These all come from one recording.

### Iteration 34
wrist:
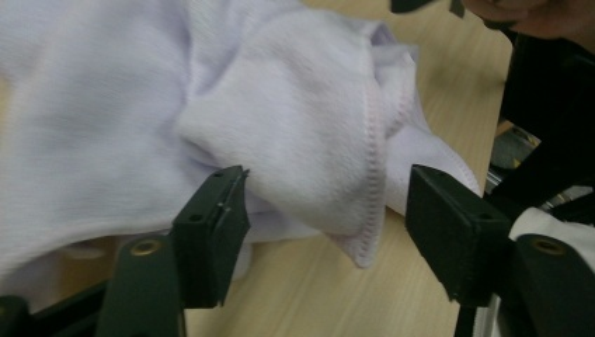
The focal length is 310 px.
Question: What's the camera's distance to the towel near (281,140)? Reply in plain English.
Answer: Measured from the camera, the towel near (281,140) is 10.1 cm away.

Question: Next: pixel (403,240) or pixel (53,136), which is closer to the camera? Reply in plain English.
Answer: Between pixel (403,240) and pixel (53,136), the one closer to the camera is pixel (53,136).

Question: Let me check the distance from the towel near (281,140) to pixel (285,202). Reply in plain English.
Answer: The Euclidean distance from the towel near (281,140) to pixel (285,202) measures 2.0 cm.

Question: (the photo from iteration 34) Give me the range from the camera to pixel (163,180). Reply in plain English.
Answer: Pixel (163,180) is at a depth of 13.8 cm.


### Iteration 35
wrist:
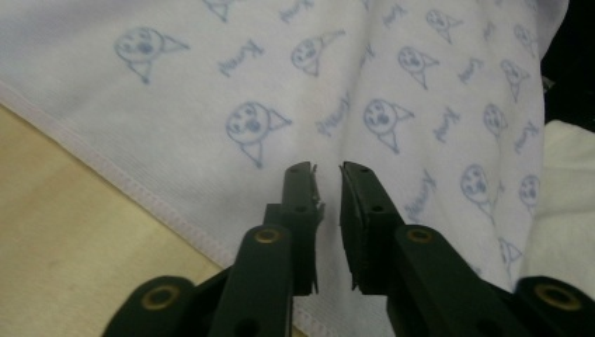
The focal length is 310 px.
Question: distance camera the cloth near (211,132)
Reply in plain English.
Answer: The cloth near (211,132) lies at roughly 12.6 cm from the camera.

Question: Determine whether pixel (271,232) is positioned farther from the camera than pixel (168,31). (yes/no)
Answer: no

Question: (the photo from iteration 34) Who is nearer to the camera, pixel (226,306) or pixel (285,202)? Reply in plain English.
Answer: Between pixel (226,306) and pixel (285,202), the one more in the foreground is pixel (285,202).

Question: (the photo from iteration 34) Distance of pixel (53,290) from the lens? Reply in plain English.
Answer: From where the picture was taken, pixel (53,290) is about 11.0 cm away.

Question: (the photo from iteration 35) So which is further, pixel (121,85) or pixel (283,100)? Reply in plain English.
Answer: Comparing pixel (121,85) with pixel (283,100), the object at greater depth is pixel (283,100).

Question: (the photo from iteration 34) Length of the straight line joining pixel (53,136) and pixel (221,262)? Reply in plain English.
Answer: distance from pixel (53,136) to pixel (221,262) is roughly 10.2 cm

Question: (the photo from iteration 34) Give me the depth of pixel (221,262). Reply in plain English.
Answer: The camera sees pixel (221,262) at a depth of 7.2 cm.

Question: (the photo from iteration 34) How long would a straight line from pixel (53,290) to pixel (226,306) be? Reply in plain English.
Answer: In the real scene, pixel (53,290) and pixel (226,306) are separated by 6.8 cm, point to point.

